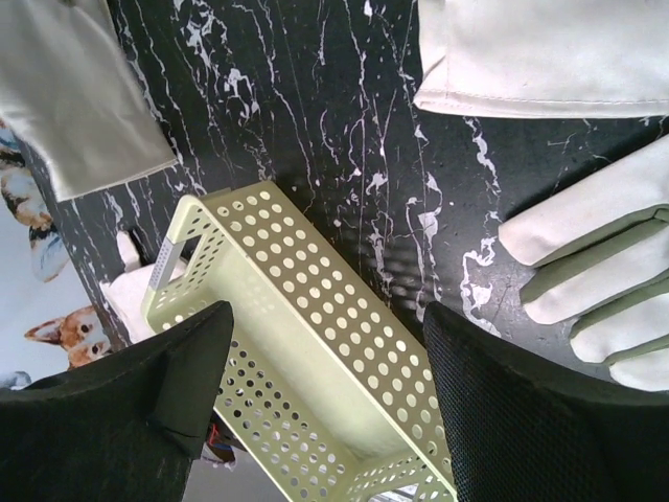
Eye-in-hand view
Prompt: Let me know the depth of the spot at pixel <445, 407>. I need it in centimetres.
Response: 12.1 centimetres

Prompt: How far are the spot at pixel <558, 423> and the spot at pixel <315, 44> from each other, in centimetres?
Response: 28.6 centimetres

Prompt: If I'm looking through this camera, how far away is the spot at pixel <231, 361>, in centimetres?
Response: 45.3 centimetres

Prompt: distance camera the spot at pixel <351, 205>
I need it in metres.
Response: 0.322 metres

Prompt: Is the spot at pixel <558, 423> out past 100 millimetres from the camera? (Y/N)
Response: N

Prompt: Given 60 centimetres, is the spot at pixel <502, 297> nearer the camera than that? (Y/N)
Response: Y

